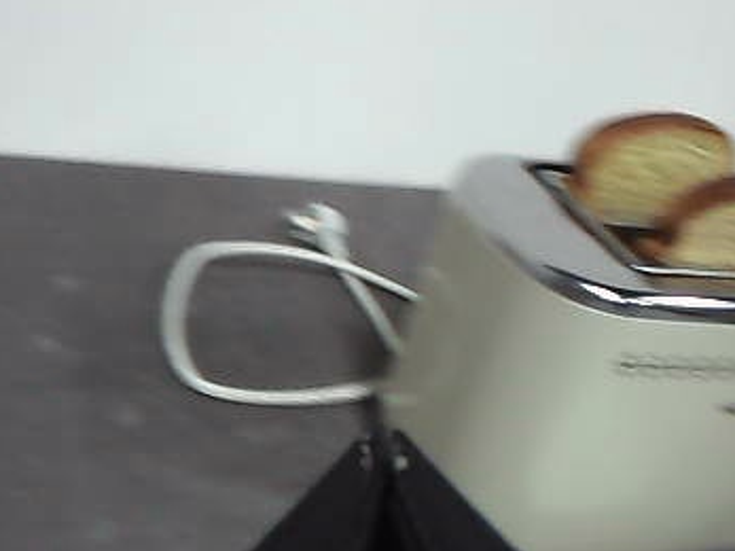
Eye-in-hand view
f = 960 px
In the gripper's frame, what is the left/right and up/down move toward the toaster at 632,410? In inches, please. 4.5 in to the right and 5.6 in down.
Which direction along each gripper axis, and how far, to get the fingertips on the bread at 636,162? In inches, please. 5.1 in to the right, 2.0 in down and 14.4 in forward.
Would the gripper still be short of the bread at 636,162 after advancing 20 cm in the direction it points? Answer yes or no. Yes.
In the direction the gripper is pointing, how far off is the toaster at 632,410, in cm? 27.2 cm.
